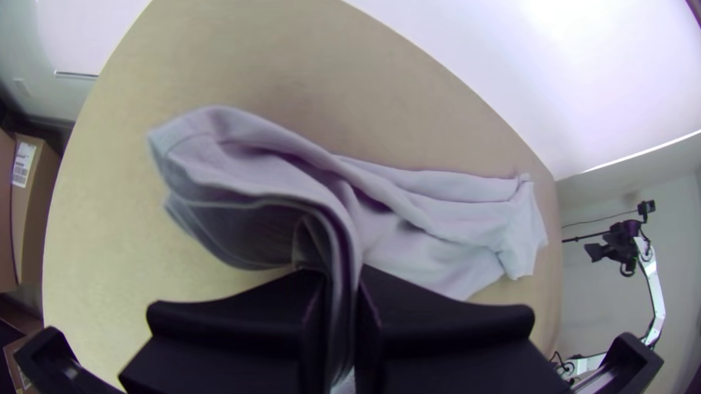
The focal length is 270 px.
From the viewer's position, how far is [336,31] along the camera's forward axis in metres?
0.284

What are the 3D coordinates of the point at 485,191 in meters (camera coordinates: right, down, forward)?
(0.210, -0.008, 0.375)

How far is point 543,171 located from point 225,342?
0.986 m

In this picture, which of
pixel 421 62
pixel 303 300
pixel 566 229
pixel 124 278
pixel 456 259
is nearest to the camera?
pixel 303 300

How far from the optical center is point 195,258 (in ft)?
0.508

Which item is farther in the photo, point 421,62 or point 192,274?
point 421,62

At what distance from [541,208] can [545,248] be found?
0.118 meters

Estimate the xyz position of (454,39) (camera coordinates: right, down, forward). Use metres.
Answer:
(0.183, -0.273, 0.379)

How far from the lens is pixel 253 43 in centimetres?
21.4

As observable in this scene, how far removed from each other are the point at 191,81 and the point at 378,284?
20.9cm

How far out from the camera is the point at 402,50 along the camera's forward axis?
0.357 m

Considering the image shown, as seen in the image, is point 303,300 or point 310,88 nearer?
point 303,300

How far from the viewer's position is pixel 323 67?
0.257 m

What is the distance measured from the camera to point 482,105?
0.495 metres

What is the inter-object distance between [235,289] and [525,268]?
48.0 centimetres

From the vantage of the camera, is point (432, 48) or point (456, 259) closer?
point (456, 259)

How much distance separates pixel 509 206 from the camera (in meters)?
0.395

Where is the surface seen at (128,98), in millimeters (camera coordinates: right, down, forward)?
(-169, -76, 140)

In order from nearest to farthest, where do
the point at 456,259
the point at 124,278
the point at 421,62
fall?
the point at 124,278 → the point at 456,259 → the point at 421,62

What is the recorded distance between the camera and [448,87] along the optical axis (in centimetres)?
41.3

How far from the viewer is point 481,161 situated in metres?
0.415

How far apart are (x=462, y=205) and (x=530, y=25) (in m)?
0.350

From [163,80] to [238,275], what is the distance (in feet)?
0.545
